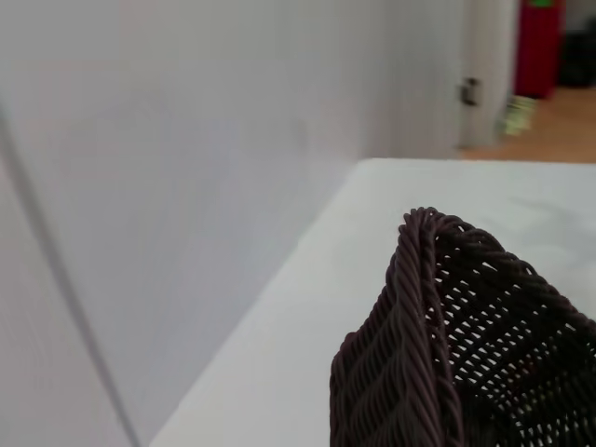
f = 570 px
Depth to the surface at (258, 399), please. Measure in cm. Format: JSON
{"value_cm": 51.7}
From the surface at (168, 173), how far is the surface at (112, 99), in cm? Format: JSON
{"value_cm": 8.5}
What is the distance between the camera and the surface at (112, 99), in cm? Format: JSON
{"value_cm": 40.9}
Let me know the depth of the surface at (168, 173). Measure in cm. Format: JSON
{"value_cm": 47.5}
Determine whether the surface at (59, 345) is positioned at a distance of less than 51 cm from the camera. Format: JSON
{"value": true}
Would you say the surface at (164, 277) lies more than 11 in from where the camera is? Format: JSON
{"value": true}
